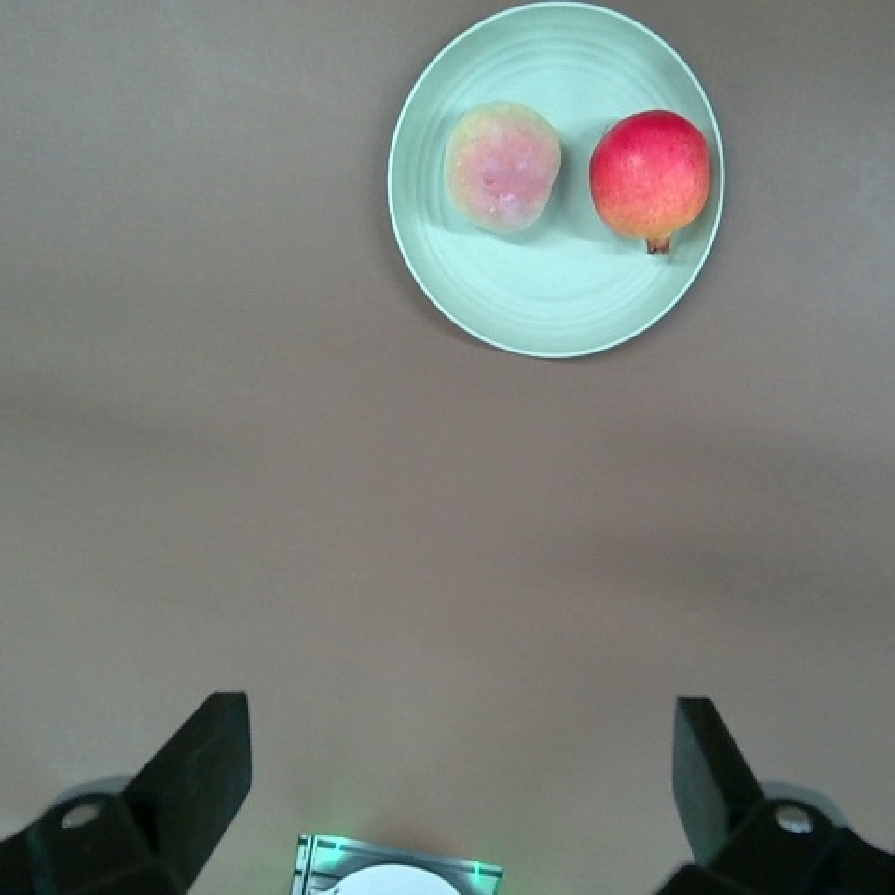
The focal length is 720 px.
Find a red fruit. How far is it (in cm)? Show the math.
Pixel: (649, 166)
Edge pixels: (614, 230), (687, 120)
Size in pixels = sqrt((687 - 614)**2 + (230 - 120)**2) = 132 px
True size ~ 7.7 cm
Distance from the camera = focal length * true size / size in pixels = 720 * 7.7 / 132 = 42.0 cm
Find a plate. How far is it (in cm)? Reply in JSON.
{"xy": [562, 288], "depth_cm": 51.9}
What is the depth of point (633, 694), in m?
0.62
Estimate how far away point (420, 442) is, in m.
0.56
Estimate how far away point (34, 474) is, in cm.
56.8
